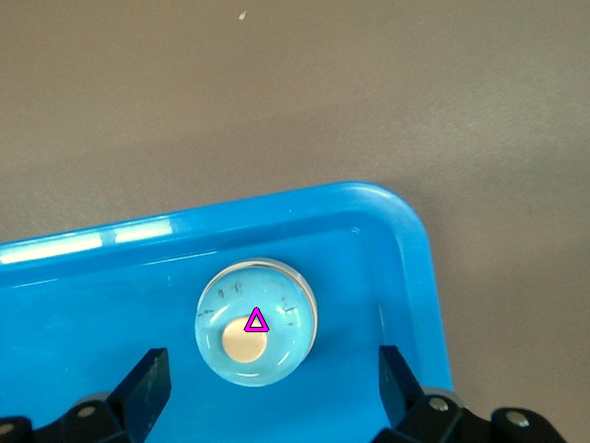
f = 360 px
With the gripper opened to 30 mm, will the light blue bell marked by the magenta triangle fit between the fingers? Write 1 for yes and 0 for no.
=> 0
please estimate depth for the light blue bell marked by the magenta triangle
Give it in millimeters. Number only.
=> 158
